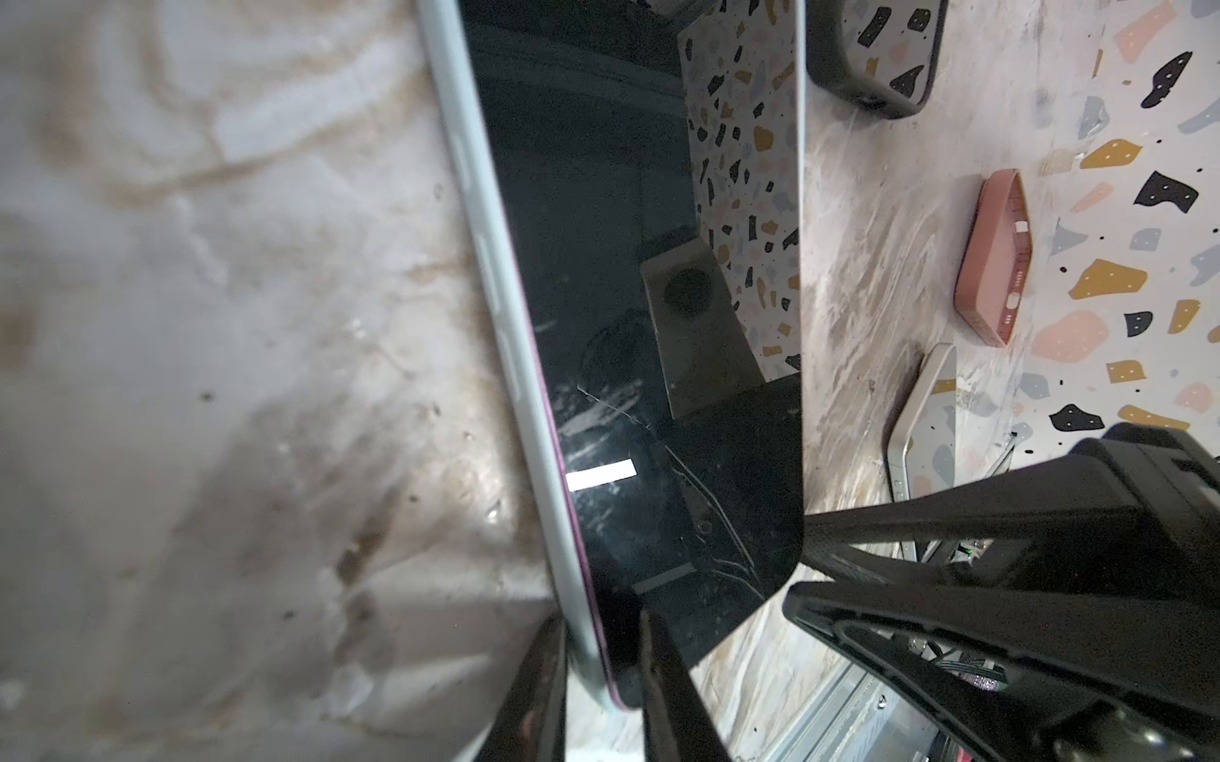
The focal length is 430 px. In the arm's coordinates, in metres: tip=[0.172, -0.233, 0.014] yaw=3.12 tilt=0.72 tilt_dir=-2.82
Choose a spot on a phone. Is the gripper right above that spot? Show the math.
Phone: at (535, 147)
Going straight down, the gripper lands at: (597, 648)
Error right in the image ≈ -0.011 m
Error up in the image ≈ 0.091 m
Image right, in the arm's axes = (cos(yaw), sin(yaw)) = (cos(3.12), sin(3.12)) = (-1.000, 0.022)
Image up, in the arm's axes = (-sin(yaw), cos(yaw)) = (-0.022, -1.000)
Move = error right × image right + error up × image up = -0.011 × (-1.000, 0.022) + 0.091 × (-0.022, -1.000) = (0.009, -0.091) m
Goal = tip + move = (0.172, -0.233) + (0.009, -0.091) = (0.181, -0.324) m
Length of the move = √(0.009² + (-0.091)²) = 0.091 m
Lined up (within 0.02 m)? 0.091 ≥ 0.02, so no
